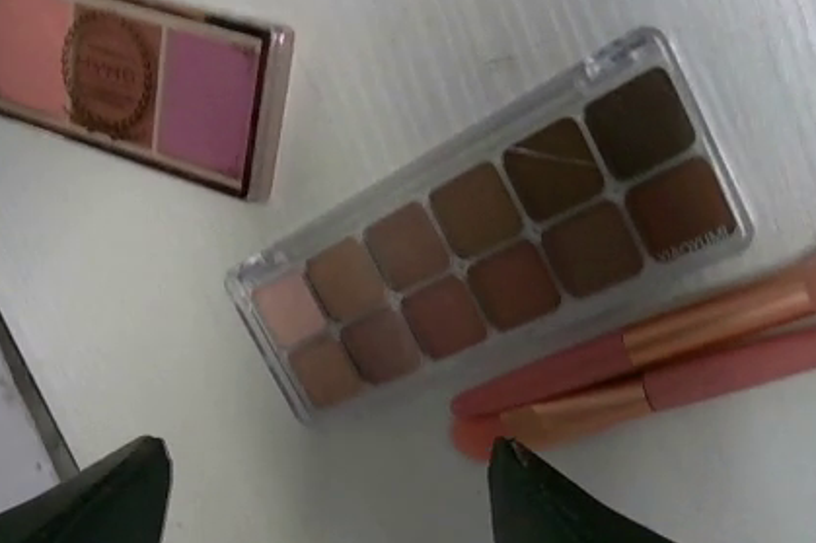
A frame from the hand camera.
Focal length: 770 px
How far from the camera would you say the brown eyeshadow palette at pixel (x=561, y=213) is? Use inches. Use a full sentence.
Seen from the camera, the brown eyeshadow palette at pixel (x=561, y=213) lies at a depth of 7.0 inches.
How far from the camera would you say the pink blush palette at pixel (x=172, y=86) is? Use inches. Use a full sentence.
Seen from the camera, the pink blush palette at pixel (x=172, y=86) lies at a depth of 8.2 inches.
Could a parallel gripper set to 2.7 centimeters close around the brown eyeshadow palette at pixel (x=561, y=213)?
no
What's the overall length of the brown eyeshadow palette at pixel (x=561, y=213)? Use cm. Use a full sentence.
End to end, the brown eyeshadow palette at pixel (x=561, y=213) spans about 13.3 centimeters.
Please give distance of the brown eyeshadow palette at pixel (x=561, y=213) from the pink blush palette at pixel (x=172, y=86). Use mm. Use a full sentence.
The distance of the brown eyeshadow palette at pixel (x=561, y=213) from the pink blush palette at pixel (x=172, y=86) is about 111 millimeters.
